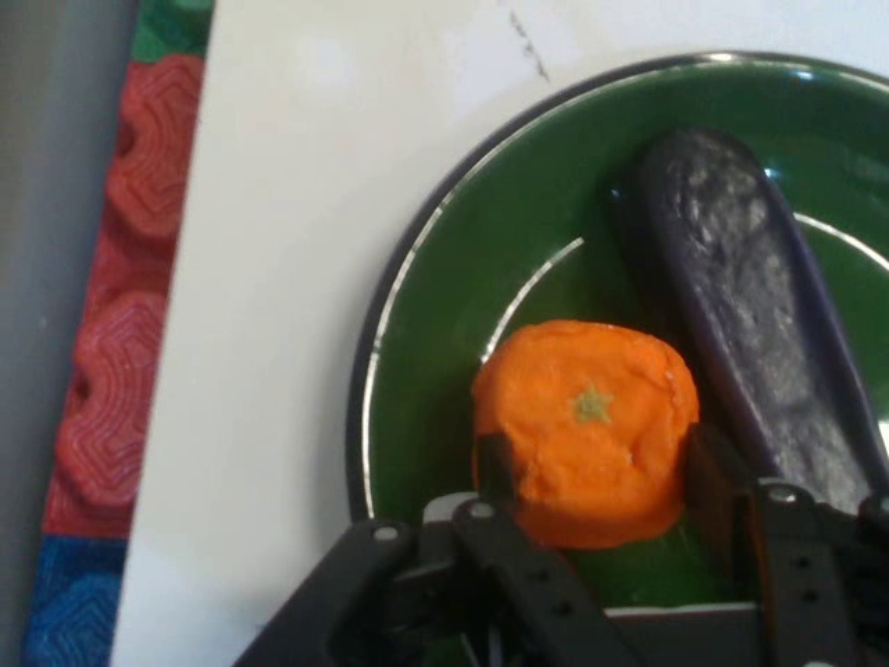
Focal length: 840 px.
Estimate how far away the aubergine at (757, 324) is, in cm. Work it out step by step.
Real span: about 3.9 cm
Edge pixels: (695, 354), (827, 292)
Span in pixels = sqrt((827 - 695)^2 + (354 - 292)^2) = 146 px
Distance from the camera = focal length * real span / span in pixels = 840 * 3.9 / 146 = 22.4 cm
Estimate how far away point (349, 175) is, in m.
0.270
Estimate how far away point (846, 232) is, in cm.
26.7
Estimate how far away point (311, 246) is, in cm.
26.5
